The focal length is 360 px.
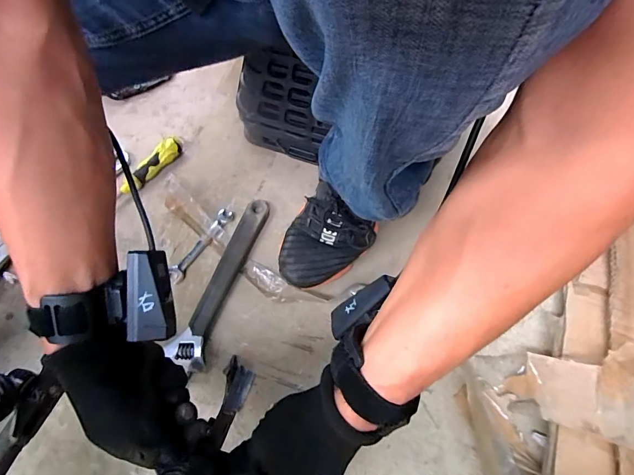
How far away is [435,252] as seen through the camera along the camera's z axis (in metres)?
0.230

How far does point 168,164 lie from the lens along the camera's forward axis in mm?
565

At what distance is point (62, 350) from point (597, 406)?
1.662 feet

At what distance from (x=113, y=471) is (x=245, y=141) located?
484 mm

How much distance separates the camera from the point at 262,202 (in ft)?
1.765

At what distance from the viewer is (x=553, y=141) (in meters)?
0.182

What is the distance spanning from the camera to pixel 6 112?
0.193 m

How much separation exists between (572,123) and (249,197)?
1.445ft

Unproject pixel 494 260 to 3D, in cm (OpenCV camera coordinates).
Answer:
(9.1, 1.2, 19.9)

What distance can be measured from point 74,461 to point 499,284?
0.480 metres

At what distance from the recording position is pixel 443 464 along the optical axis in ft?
1.354

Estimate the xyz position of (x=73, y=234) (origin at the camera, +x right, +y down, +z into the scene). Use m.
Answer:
(-0.165, -0.002, 0.232)

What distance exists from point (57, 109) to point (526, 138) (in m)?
0.269

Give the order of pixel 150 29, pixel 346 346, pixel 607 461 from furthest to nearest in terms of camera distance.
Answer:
pixel 607 461, pixel 150 29, pixel 346 346

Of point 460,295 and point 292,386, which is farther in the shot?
point 292,386

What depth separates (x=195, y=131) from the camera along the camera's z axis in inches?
23.96

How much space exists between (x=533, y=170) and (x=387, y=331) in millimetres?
123

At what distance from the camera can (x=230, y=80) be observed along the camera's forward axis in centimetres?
66.1

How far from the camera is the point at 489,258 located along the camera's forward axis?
0.658 ft

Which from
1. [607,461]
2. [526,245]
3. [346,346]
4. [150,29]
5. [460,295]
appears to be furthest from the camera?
[607,461]

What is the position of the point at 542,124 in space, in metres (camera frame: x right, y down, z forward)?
(0.108, -0.055, 0.188)

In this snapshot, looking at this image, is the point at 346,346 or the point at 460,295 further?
the point at 346,346

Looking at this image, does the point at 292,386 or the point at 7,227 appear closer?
the point at 7,227
